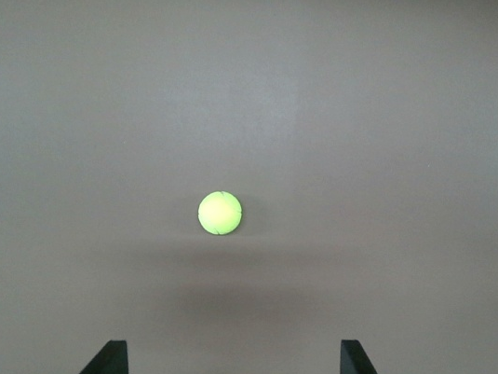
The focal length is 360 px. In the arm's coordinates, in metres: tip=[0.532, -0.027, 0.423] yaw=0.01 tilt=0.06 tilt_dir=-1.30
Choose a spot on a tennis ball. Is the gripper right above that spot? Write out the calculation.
Tennis ball: at (221, 212)
Spot straight below the gripper: (247, 208)
Offset right in the image ≈ -0.038 m
Offset up in the image ≈ 0.003 m
Image right, in the arm's axes = (cos(yaw), sin(yaw)) = (cos(0.01), sin(0.01)) = (1.000, 0.010)
Image up, in the arm's axes = (-sin(yaw), cos(yaw)) = (-0.010, 1.000)
Move = offset right × image right + offset up × image up = -0.038 × (1.000, 0.010) + 0.003 × (-0.010, 1.000) = (-0.038, 0.003) m
New position = tip + move = (0.532, -0.027) + (-0.038, 0.003) = (0.494, -0.024) m
Distance to move = √((-0.038)² + 0.003²) = 0.038 m
Lined up (within 0.02 m)? 0.038 ≥ 0.02, so no
